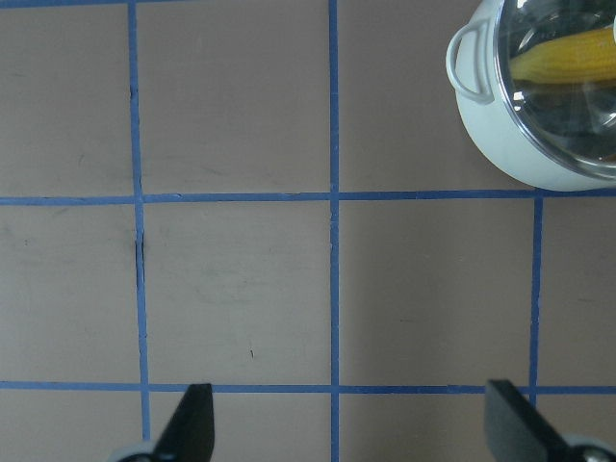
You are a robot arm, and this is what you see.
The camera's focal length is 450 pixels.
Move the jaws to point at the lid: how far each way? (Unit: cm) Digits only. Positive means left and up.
[-22.4, +20.9]
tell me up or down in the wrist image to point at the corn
up
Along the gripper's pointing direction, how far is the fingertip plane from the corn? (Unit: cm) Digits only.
28.4
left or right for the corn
right
